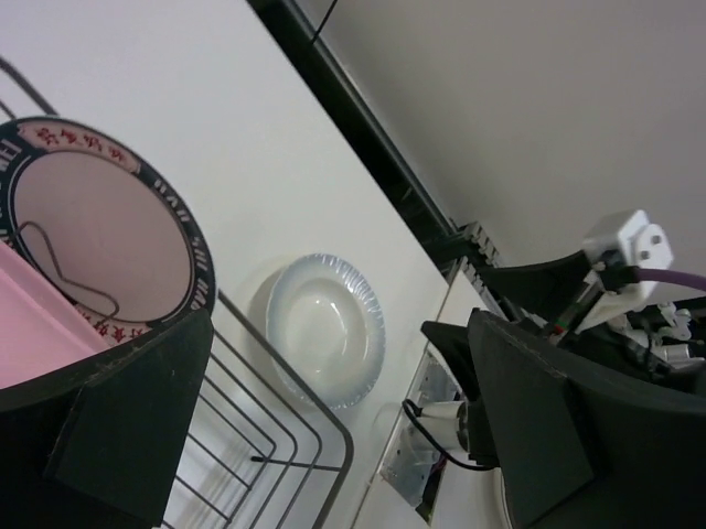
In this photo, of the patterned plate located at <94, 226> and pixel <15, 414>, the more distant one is the patterned plate located at <94, 226>.
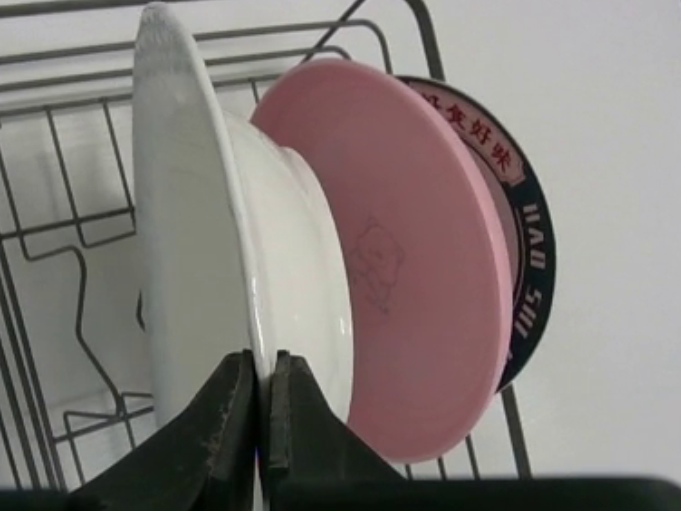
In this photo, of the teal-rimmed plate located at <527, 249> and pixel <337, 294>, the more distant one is the teal-rimmed plate located at <527, 249>.
